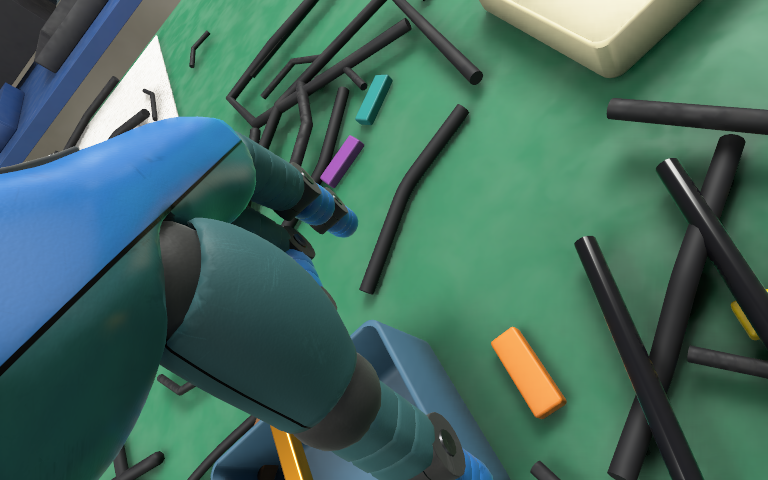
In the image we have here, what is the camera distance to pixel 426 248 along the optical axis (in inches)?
13.92

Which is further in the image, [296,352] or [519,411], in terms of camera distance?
[519,411]

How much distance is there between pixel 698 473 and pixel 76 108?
12.308 ft

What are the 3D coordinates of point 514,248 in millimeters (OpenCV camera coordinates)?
(85, 6, 310)

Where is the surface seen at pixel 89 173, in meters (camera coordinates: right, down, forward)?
(-0.047, -0.011, 0.076)

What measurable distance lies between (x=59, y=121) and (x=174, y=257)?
3.783 meters

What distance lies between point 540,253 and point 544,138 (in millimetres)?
85

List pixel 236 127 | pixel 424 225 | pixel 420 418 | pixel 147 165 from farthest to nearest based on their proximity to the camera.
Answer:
pixel 236 127, pixel 424 225, pixel 420 418, pixel 147 165

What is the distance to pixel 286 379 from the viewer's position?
8.9 centimetres

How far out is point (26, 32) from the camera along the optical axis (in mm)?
1937

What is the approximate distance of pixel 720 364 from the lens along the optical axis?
21.2 centimetres

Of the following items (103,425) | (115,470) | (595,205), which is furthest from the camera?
(115,470)

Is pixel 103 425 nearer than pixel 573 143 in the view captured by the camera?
Yes

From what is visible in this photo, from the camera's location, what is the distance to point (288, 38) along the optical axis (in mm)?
622

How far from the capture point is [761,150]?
0.808ft

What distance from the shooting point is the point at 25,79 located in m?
2.066

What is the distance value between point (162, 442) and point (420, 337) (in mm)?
299

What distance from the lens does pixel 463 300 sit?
0.318 m

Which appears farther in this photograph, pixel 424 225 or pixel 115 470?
pixel 115 470

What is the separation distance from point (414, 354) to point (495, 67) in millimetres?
239

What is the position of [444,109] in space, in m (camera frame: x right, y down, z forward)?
(0.050, -0.109, 0.398)

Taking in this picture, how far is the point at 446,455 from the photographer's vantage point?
0.119 meters
